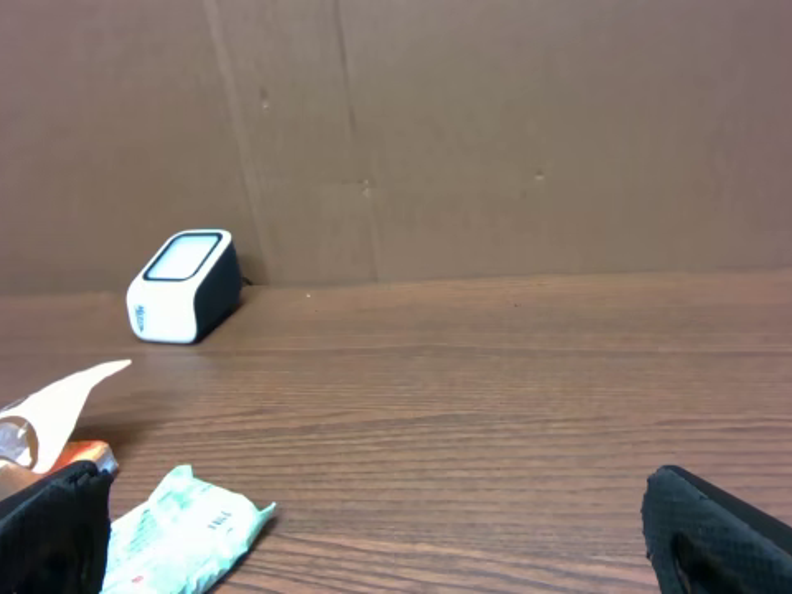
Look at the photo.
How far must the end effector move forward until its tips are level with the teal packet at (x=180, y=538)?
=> Roughly 0.147 m
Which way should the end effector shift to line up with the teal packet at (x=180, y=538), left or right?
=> Left
